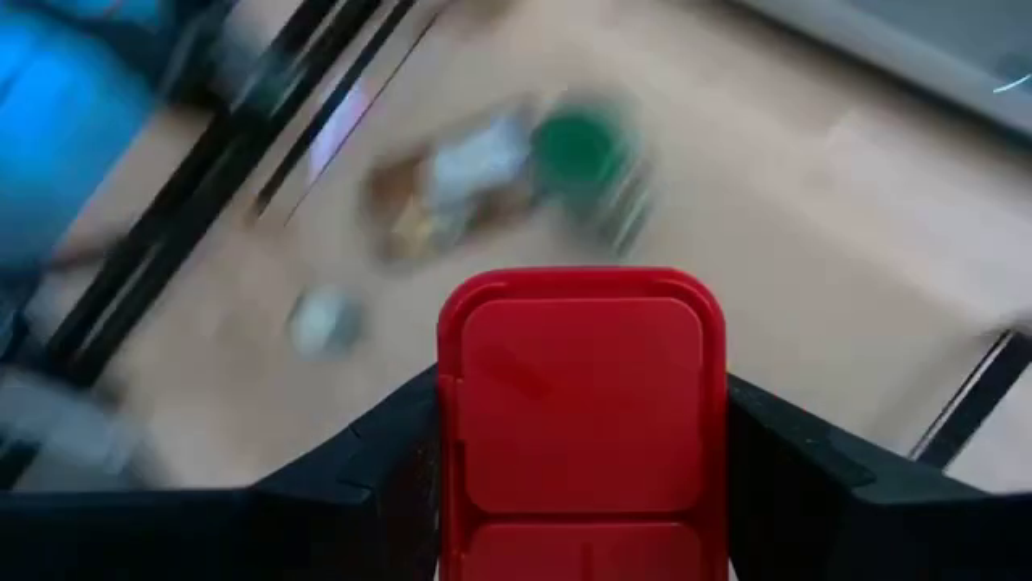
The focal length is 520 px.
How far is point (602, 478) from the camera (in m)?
0.081
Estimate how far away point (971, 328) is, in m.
0.387
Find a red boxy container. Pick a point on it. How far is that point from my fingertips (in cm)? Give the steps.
Where the fingertips would meet: at (577, 382), depth ≈ 10.9 cm
Red boxy container: at (582, 386), depth ≈ 8.2 cm
Ahead = object depth - fingertip depth = 8.2 - 10.9 = -2.7 cm
Right of the fingertips ≈ -0.2 cm
Down from the fingertips ≈ -0.4 cm
Distance = sqrt(ahead^2 + right^2 + down^2) = sqrt((-2.7)^2 + (-0.2)^2 + (-0.4)^2) = 2.7 cm
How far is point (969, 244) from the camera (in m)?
0.396
